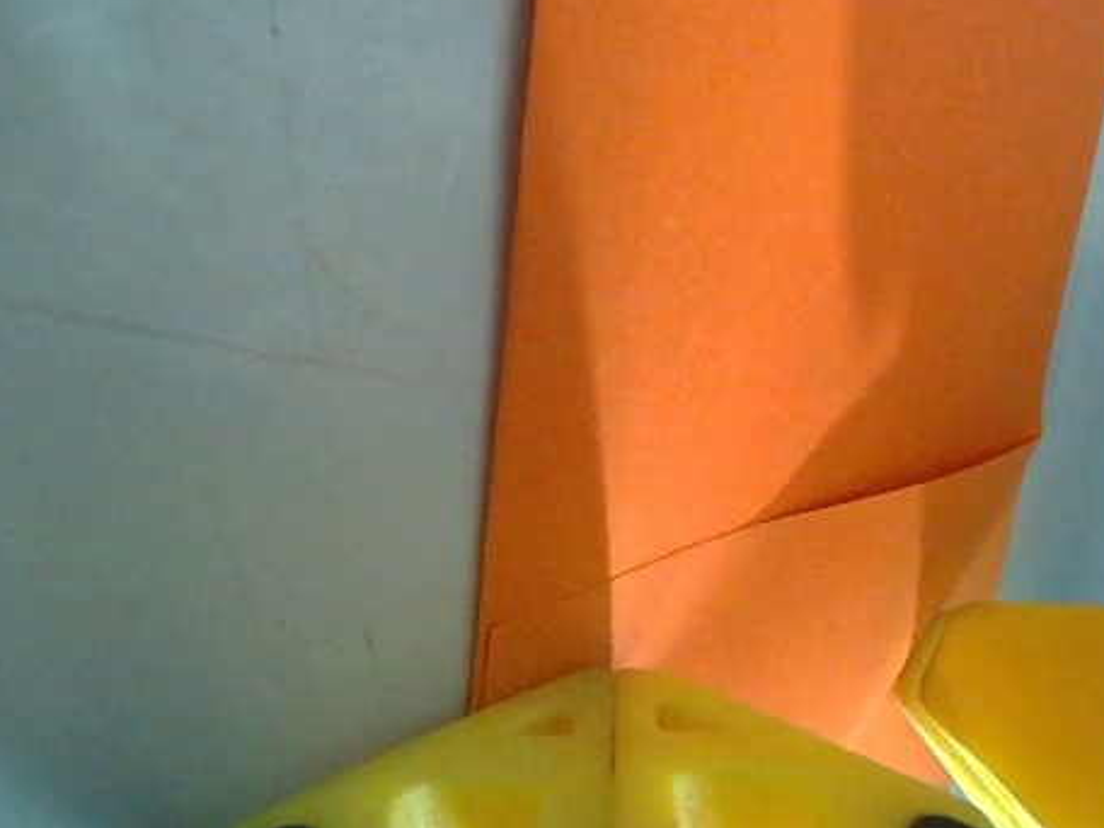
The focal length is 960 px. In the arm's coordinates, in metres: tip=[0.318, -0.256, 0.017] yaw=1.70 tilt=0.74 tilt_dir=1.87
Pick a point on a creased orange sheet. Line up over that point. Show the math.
Creased orange sheet: at (829, 6)
Where the gripper would land: (604, 714)
Gap right in the image ≈ 0.026 m
Gap up in the image ≈ 0.066 m
Image right, in the arm's axes = (cos(yaw), sin(yaw)) = (cos(1.70), sin(1.70)) = (-0.129, 0.992)
Image up, in the arm's axes = (-sin(yaw), cos(yaw)) = (-0.992, -0.129)
Move = gap right * image right + gap up * image up = 0.026 * (-0.129, 0.992) + 0.066 * (-0.992, -0.129) = (-0.069, 0.017) m
Target = tip + move = (0.318, -0.256) + (-0.069, 0.017) = (0.249, -0.239) m
Length of the move = sqrt((-0.069)^2 + 0.017^2) = 0.071 m
Lined up already (within 0.02 m)? 0.071 >= 0.02, so no
